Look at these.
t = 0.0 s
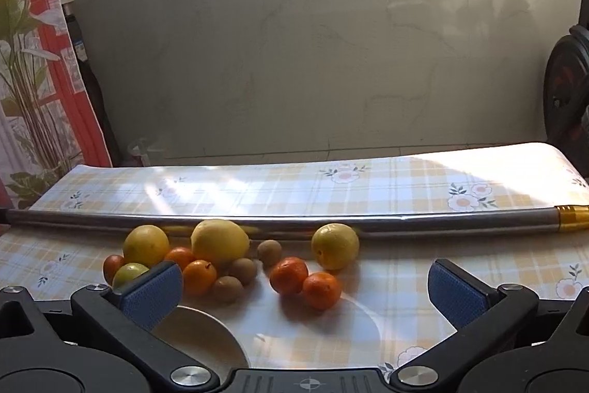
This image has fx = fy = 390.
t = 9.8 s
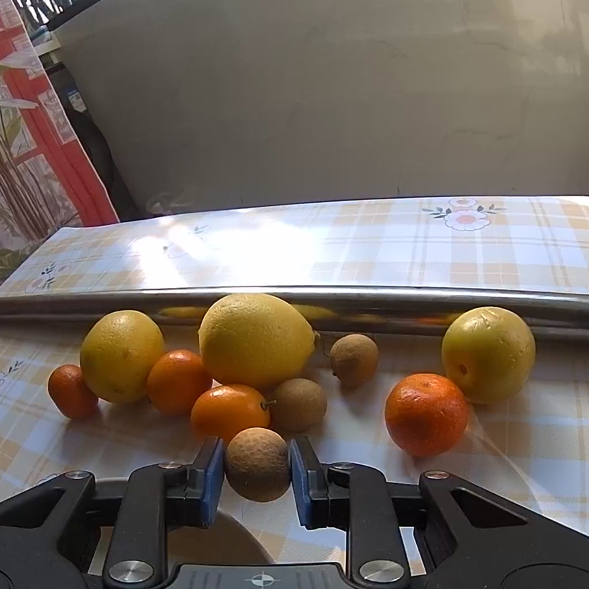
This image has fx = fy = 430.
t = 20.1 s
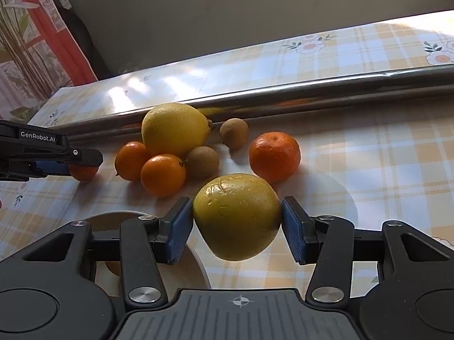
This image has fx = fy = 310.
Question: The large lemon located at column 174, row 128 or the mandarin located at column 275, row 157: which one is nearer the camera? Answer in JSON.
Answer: {"answer": "mandarin"}

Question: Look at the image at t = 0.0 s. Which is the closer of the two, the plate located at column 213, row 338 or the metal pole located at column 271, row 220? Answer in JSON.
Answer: {"answer": "plate"}

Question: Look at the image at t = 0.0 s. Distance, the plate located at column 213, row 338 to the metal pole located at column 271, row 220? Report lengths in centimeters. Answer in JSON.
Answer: {"answer_cm": 16}

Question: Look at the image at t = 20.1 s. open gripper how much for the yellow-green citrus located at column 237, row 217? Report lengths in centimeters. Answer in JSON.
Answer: {"answer_cm": 4}

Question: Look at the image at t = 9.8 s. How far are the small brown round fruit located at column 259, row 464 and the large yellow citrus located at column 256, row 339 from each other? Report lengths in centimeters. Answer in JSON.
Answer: {"answer_cm": 10}

